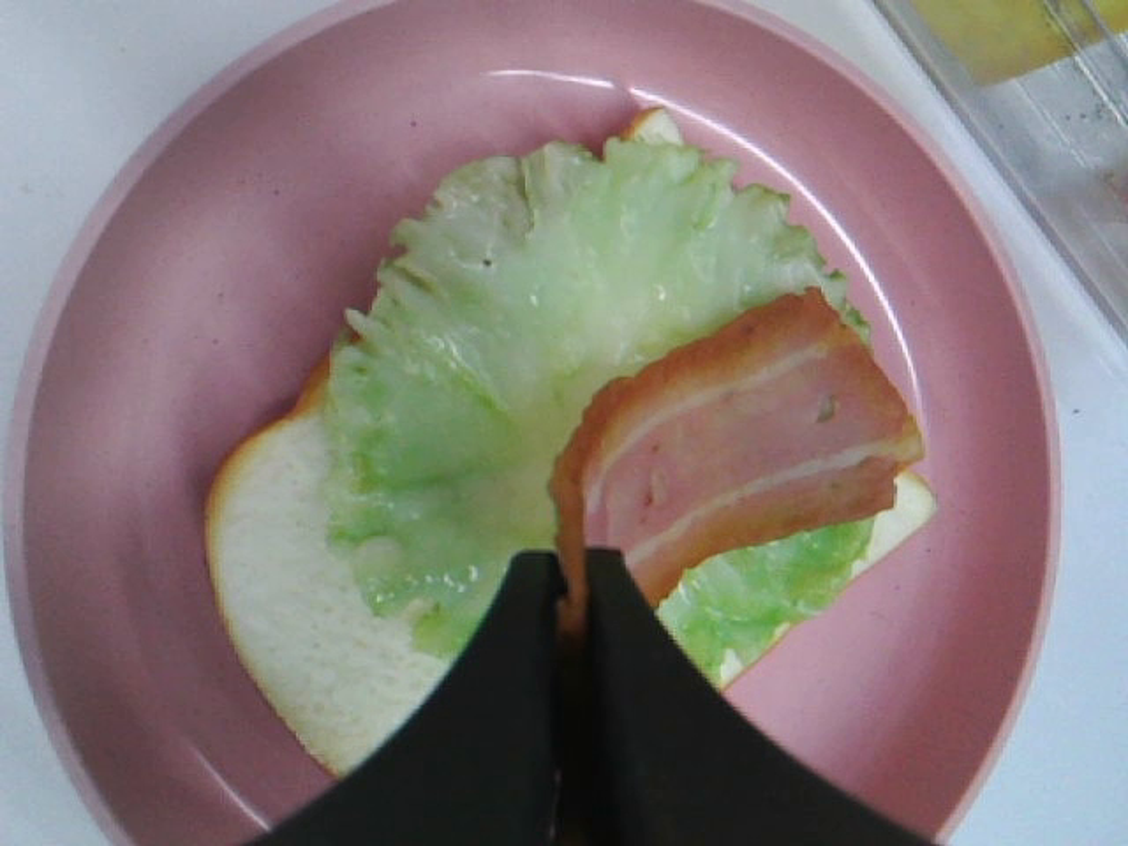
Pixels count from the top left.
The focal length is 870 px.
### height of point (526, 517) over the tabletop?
Its height is 1.4 inches.

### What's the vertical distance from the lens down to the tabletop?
It's 7.8 inches up.

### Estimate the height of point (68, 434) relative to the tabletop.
Its height is 0.8 inches.

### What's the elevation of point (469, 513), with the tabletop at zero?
Its height is 1.3 inches.

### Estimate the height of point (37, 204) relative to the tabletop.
It's 0.0 inches up.

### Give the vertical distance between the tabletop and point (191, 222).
Its height is 0.7 inches.

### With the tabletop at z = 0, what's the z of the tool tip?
I'd estimate 3.2 inches.

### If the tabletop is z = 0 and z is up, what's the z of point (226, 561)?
It's 1.2 inches up.

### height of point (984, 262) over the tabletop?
Its height is 1.2 inches.

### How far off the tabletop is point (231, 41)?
Its height is 0.0 inches.

